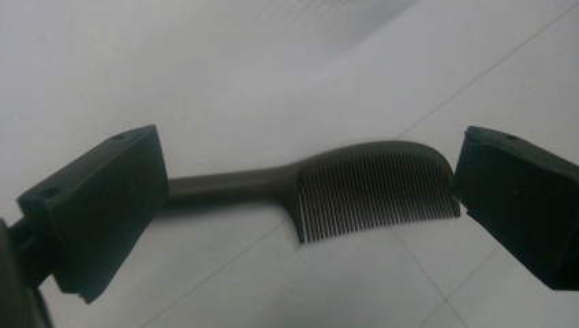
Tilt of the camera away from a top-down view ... 15°
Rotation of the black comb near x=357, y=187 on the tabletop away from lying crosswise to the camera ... 9°
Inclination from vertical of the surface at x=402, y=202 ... 78°
